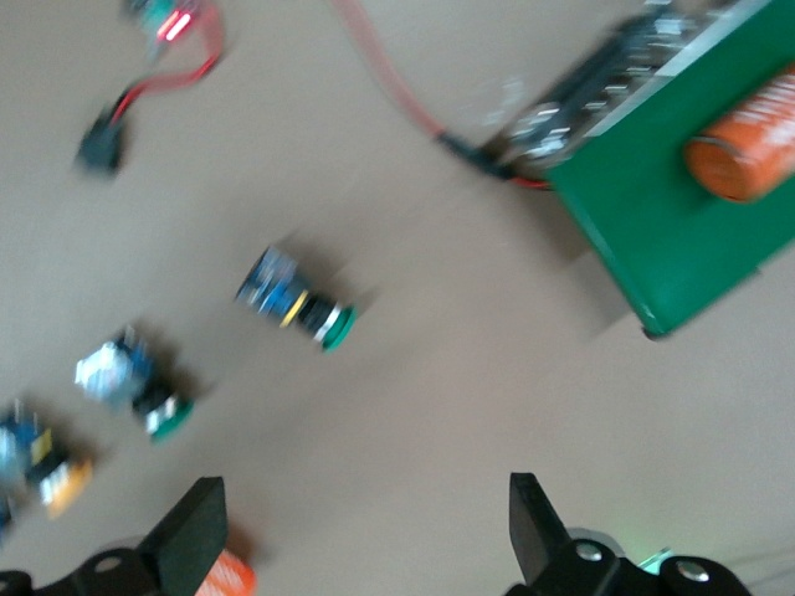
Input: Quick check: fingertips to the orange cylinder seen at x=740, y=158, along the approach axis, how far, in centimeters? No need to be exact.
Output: 11 cm ahead.
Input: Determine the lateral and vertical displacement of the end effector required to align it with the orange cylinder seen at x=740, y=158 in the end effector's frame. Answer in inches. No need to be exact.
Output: Move 8 in right and 5 in up.
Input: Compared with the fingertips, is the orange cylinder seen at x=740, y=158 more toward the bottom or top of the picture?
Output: The orange cylinder seen at x=740, y=158 is closer to the top edge than the fingertips.
